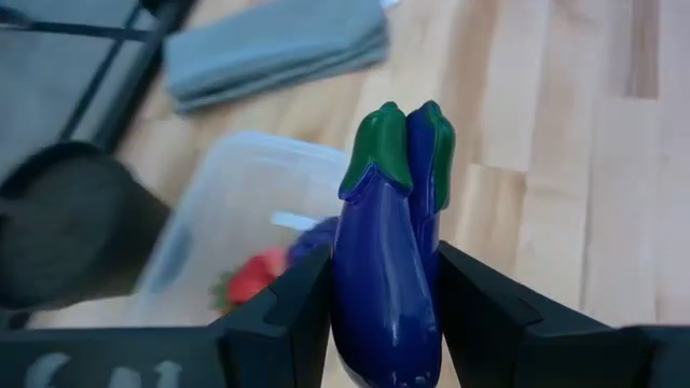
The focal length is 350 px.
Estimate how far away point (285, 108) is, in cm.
35.1
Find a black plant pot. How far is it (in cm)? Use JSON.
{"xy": [82, 219], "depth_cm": 25.0}
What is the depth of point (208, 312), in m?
0.293
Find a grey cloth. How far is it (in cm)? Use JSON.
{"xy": [291, 42], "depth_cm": 35.7}
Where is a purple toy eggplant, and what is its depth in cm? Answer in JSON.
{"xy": [429, 128], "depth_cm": 8.8}
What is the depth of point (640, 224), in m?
0.246
